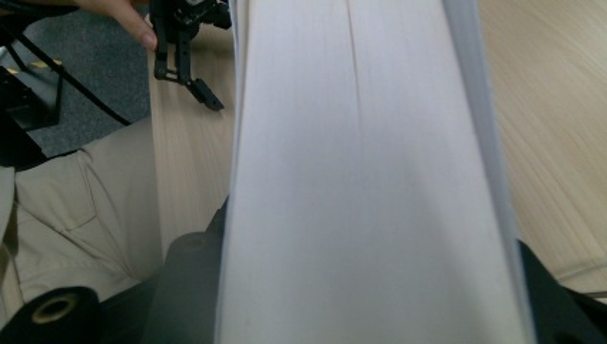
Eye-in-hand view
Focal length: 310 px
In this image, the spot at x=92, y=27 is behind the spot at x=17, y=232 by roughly 1068 mm.
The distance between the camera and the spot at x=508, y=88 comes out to 346 mm.
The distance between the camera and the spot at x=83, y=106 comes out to 1201 mm.
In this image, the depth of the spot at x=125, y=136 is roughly 391 mm.
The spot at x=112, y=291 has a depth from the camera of 323 mm.
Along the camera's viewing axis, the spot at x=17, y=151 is 488 mm out.
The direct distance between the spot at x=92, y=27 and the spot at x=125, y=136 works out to 1368 mm.
